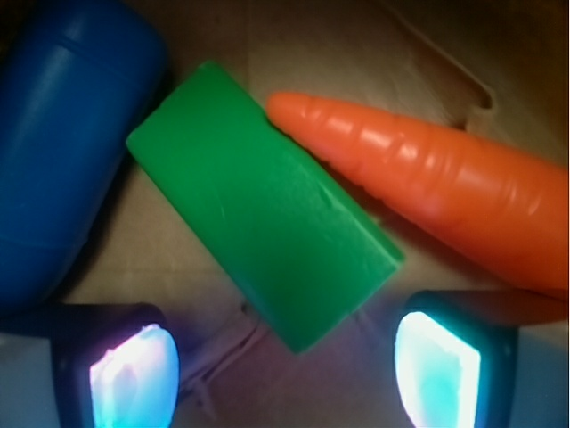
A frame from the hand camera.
(1) Is it more than 20 centimeters from the camera to point x=258, y=274? Answer yes or no.
Solution: No
(2) which of point x=140, y=282 and point x=482, y=156 does the camera see from farther away
Solution: Point x=140, y=282
(3) Distance of point x=248, y=288 from the lens?
Solution: About 7.3 centimeters
